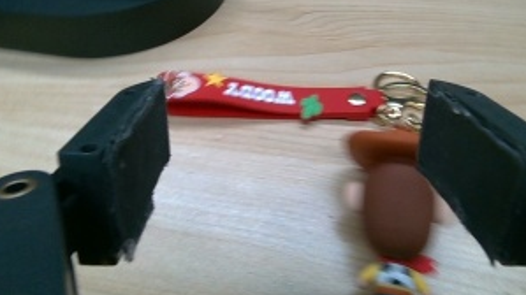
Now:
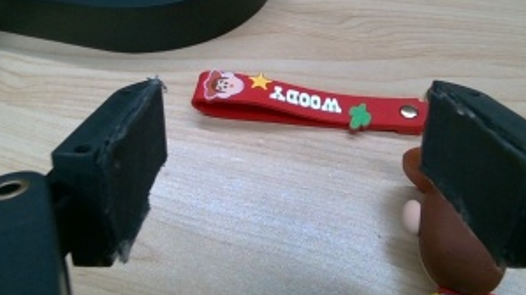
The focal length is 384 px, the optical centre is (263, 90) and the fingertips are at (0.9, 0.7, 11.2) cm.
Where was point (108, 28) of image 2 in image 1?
[67, 36]
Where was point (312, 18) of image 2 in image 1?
[267, 16]
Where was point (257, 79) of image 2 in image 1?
[213, 77]
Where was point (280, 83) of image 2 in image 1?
[235, 79]
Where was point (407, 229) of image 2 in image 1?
[354, 207]
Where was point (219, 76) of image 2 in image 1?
[175, 76]
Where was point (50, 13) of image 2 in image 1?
[6, 23]
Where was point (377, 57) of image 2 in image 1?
[328, 50]
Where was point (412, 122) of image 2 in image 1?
[360, 109]
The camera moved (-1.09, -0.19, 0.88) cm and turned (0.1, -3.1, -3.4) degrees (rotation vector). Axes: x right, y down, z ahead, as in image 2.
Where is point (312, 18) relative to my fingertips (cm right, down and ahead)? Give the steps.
In image 1: (267, 16)
Lens distortion: small
Without the rotation = (267, 16) rotated by (-0.1, 3.1, 3.4) degrees = (292, 18)
Parallax in x = 292 − 312 = -20 px
Pixels from centre = 292 − 263 = 29 px
Depth = (focal length × move right − pixels from centre × move ahead) ÷ parallax = (384 × (-1.09) − 29 × 0.88) ÷ (-20) = (-418.56 − 25.52) ÷ (-20) = -444.08 ÷ (-20) = 22.2 cm
Right of the camera = (x − centre x) × depth ÷ focal length = (312 − 263) × 22.2 ÷ 384 = 2.8 cm
Down from the camera = (y − centre y) × depth ÷ focal length = (18 − 90) × 22.2 ÷ 384 = -4.2 cm
From the fingertips = (right, down, depth) − fingertips = (2.8, -4.2, 22.2) − (0.9, 0.7, 11.2) = (1.9, -4.9, 11.0) cm
Would the fingertips close on that exact spot? no
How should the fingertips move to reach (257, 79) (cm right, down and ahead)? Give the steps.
In image 1: (213, 77)
Lens distortion: small
Without the rotation = (213, 77) rotated by (-0.1, 3.1, 3.4) degrees = (235, 75)
Parallax in x = 235 − 257 = -22 px
Pixels from centre = 235 − 263 = -28 px
Depth = (focal length × move right − pixels from centre × move ahead) ÷ parallax = (384 × (-1.09) − (-28) × 0.88) ÷ (-22) = (-418.56 − (-24.64)) ÷ (-22) = -393.92 ÷ (-22) = 17.9 cm
Right of the camera = (x − centre x) × depth ÷ focal length = (257 − 263) × 17.9 ÷ 384 = -0.3 cm
Down from the camera = (y − centre y) × depth ÷ focal length = (79 − 90) × 17.9 ÷ 384 = -0.5 cm
From the fingertips = (right, down, depth) − fingertips = (-0.3, -0.5, 17.9) − (0.9, 0.7, 11.2) = (-1.2, -1.2, 6.7) cm
Would the fingertips close on that exact spot? no
